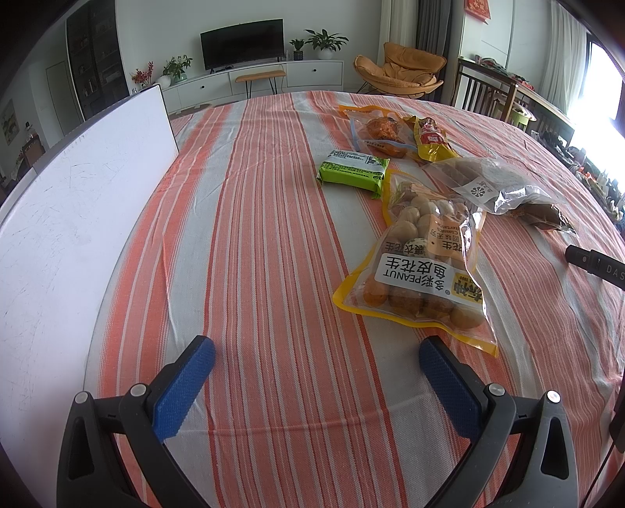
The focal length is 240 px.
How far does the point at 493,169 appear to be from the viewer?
167mm

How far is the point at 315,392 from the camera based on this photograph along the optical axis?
0.099 meters

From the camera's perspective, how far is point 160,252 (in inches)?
5.81

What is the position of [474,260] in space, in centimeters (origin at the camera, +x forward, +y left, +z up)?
(13.9, -10.9, 0.6)

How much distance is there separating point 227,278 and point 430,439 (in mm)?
140

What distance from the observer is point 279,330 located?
0.385ft

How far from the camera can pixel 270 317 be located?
121mm

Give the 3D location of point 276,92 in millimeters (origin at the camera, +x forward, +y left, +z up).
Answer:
(2003, 408, 1861)

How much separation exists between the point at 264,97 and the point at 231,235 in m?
0.379

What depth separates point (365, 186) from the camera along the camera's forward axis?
0.177 m

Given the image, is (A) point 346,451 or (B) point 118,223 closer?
(A) point 346,451

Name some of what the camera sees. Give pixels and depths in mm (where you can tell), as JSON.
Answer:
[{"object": "green pack", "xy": [353, 172], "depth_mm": 179}, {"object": "striped tablecloth", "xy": [254, 242], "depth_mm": 152}, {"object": "orange snack bag", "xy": [381, 131], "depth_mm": 225}, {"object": "white board", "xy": [66, 219]}, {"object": "yellow-red pack", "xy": [429, 138], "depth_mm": 210}, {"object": "yellow-edged peanut bag", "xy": [422, 258], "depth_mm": 115}]

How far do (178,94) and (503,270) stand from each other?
297.0 centimetres

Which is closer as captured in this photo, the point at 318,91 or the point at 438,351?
the point at 438,351

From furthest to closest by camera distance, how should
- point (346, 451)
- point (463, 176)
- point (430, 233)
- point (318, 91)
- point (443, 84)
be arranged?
point (443, 84)
point (318, 91)
point (463, 176)
point (430, 233)
point (346, 451)

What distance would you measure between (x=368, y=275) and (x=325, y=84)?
2.737 metres

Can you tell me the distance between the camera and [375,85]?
136.8 centimetres

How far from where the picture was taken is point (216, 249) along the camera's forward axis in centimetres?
14.9
